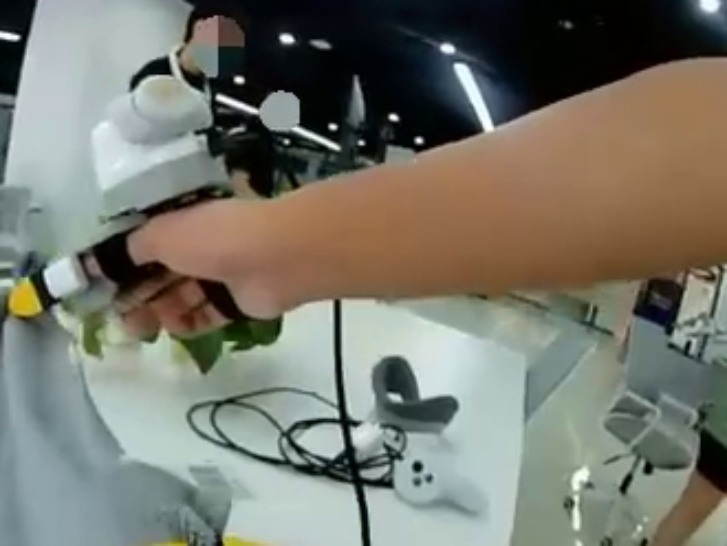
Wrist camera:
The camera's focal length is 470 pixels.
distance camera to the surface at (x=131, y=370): 67.2 cm
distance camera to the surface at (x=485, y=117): 525.1 cm
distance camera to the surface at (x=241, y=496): 46.1 cm
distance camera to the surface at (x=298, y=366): 91.0 cm
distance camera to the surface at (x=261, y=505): 45.8 cm
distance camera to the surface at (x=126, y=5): 274.3 cm
